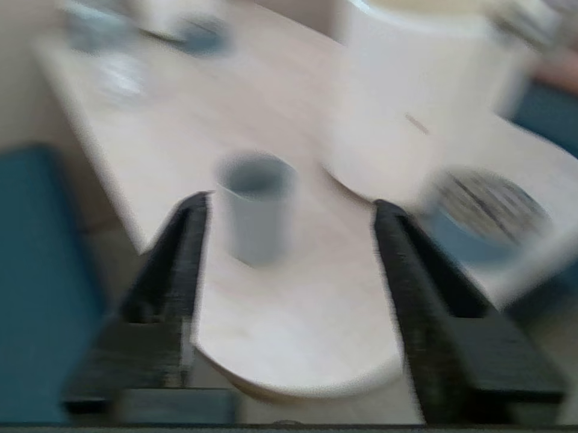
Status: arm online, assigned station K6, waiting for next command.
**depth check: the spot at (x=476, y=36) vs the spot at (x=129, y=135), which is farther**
The spot at (x=129, y=135).

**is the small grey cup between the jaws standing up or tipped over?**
It's standing upright.

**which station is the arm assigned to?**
The arm is assigned to station K6.

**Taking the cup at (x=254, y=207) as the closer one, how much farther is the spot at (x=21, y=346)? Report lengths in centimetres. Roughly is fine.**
About 26 cm.

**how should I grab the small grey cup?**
Gently by the sides, keep it level

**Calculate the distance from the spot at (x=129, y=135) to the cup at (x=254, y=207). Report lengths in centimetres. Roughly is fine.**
About 40 cm.

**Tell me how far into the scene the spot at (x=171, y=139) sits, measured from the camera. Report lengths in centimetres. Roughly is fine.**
About 67 cm.

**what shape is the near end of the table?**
The near end is rounded.

